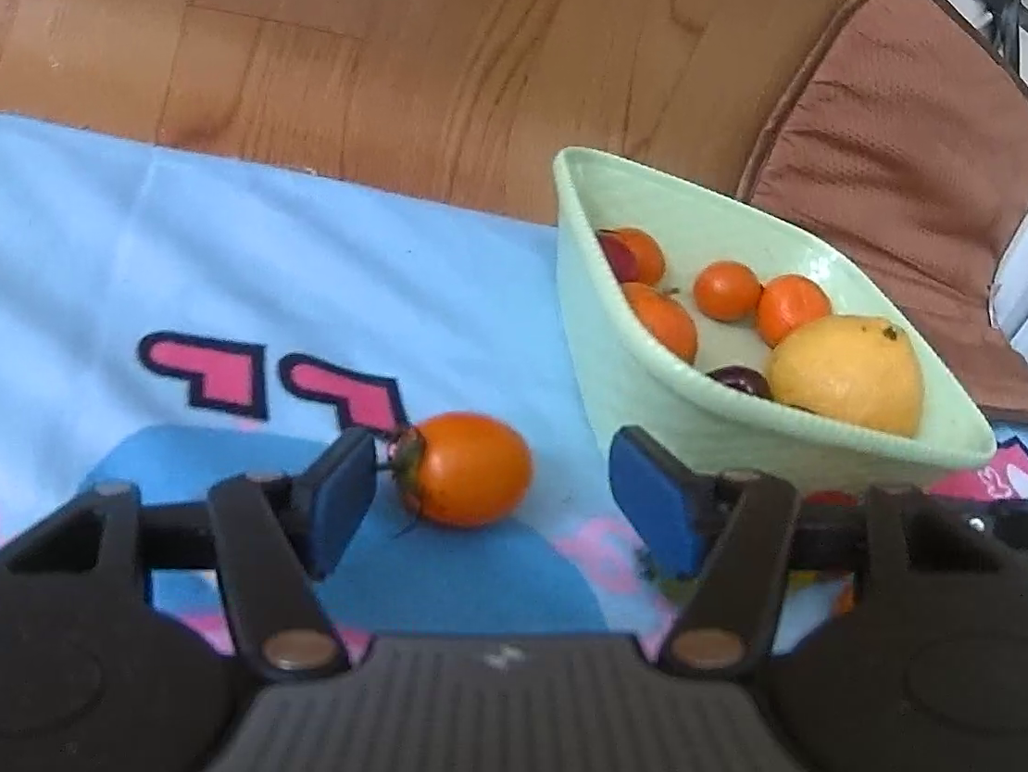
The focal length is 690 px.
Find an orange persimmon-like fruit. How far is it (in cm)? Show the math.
Location: (464, 468)
Edges: (461, 411), (461, 527)
Size in pixels = 527 − 411 = 116 px
Real size ≈ 2.9 cm
Distance from the camera = focal length × real size / size in pixels = 690 × 2.9 / 116 = 17.2 cm
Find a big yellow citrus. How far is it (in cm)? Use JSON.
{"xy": [848, 373], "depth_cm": 22.3}
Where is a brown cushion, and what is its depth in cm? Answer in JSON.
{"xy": [913, 202], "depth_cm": 47.5}
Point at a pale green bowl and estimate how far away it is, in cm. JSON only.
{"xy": [682, 397], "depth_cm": 17.8}
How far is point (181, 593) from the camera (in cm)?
12.6
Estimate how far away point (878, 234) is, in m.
0.477
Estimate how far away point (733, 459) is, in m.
0.192
